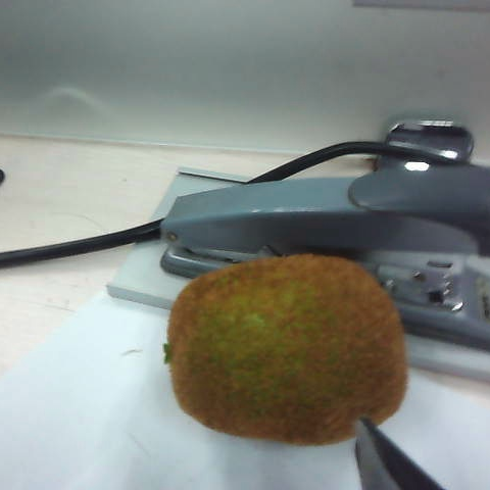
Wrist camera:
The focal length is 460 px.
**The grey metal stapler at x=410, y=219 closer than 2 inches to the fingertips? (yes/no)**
no

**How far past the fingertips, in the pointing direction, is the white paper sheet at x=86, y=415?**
1.7 inches

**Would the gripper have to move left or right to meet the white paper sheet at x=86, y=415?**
left

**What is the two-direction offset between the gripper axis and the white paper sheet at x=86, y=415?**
left: 1.2 inches / down: 2.1 inches

